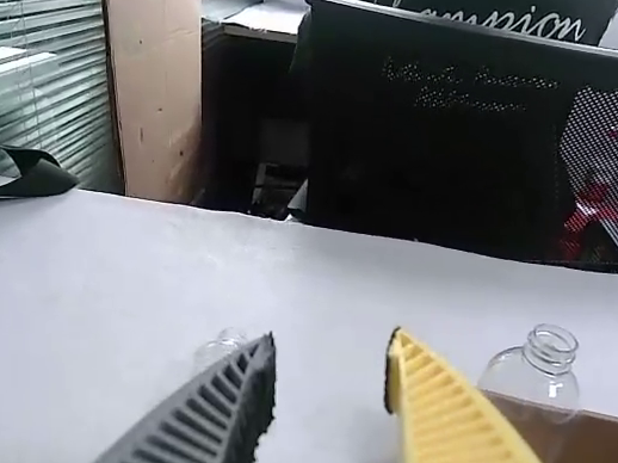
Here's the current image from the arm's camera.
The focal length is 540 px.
camera distance: the point at (550, 340) less than the point at (510, 35)? (yes/no) yes
Does the point at (184, 42) sit beyond the 2000 millimeters mark from the camera? (yes/no) no
the depth at the point at (348, 289)? 420 millimeters
Is the point at (220, 14) less than 900 millimeters from the camera? (yes/no) no
depth of the point at (437, 128) 539 millimeters
please estimate depth for the point at (589, 310) 431 millimeters
I'm wondering how far the point at (589, 310) is from the point at (220, 14). 1354 millimeters
